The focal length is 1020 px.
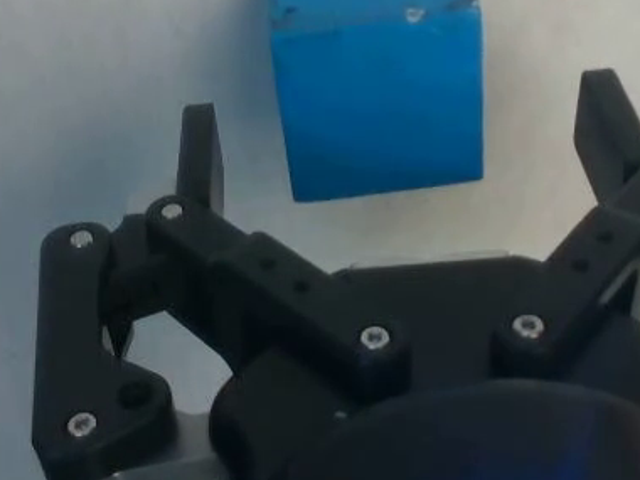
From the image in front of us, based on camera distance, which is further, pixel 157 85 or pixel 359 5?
pixel 157 85

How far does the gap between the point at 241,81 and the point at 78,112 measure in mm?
51

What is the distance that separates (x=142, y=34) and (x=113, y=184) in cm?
5.3

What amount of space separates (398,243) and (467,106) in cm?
9.7

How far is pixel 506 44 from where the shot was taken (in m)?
0.300

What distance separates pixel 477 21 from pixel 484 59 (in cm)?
6.6

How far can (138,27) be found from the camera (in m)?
0.293

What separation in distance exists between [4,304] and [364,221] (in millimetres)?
129

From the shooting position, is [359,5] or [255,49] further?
[255,49]

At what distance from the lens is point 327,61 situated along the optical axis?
0.242 m

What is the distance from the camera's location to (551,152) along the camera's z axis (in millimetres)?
323

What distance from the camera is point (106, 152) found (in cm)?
31.7

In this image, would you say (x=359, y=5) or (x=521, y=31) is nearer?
(x=359, y=5)

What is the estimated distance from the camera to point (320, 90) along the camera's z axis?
0.246m

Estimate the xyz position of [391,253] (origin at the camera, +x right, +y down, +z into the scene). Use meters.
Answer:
(0.024, 0.005, 0.344)

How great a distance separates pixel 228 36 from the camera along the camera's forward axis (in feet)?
0.968

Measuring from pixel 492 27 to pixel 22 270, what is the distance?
0.172 meters

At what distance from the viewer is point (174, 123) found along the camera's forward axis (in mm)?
311

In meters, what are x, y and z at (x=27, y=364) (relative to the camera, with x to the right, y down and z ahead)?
(-0.107, 0.045, 0.369)

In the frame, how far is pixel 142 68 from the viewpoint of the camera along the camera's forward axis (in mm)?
300

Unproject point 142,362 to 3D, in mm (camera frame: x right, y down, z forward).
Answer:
(-65, 45, 371)
